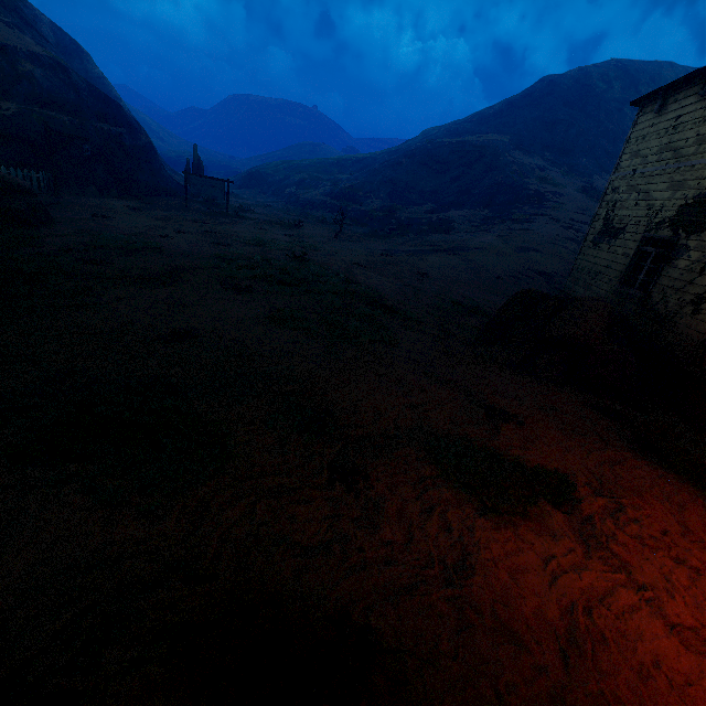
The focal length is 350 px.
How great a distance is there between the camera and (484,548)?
3482 millimetres

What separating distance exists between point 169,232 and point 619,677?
17.0 meters

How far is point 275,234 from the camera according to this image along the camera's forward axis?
19828 millimetres

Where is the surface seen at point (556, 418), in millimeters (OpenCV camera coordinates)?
(3588, 1157, 6223)

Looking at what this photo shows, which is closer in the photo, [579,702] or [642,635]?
[579,702]

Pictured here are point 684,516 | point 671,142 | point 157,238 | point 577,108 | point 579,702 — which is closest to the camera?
point 579,702

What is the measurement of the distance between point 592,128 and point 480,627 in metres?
52.4

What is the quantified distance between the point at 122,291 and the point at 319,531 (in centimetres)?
701

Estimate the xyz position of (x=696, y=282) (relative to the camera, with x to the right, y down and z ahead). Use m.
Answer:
(7.34, -1.50, 7.54)

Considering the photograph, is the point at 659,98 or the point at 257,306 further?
the point at 659,98

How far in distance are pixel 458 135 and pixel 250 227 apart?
1608 inches

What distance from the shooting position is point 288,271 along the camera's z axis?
12469 millimetres

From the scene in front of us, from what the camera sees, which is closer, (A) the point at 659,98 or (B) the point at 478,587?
(B) the point at 478,587

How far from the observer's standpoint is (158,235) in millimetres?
13500

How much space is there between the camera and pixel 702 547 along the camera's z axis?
4031mm

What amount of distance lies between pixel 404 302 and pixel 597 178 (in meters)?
35.4

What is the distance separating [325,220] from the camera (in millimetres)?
31781

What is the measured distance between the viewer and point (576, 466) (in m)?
5.05

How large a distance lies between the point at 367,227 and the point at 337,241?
11084mm

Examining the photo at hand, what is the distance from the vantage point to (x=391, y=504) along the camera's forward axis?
3768 millimetres

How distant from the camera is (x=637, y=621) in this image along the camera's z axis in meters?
3.07

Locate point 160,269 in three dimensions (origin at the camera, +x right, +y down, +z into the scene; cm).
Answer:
(-532, -230, 975)

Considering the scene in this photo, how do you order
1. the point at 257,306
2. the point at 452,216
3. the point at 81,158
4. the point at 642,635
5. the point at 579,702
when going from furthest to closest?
the point at 452,216, the point at 81,158, the point at 257,306, the point at 642,635, the point at 579,702
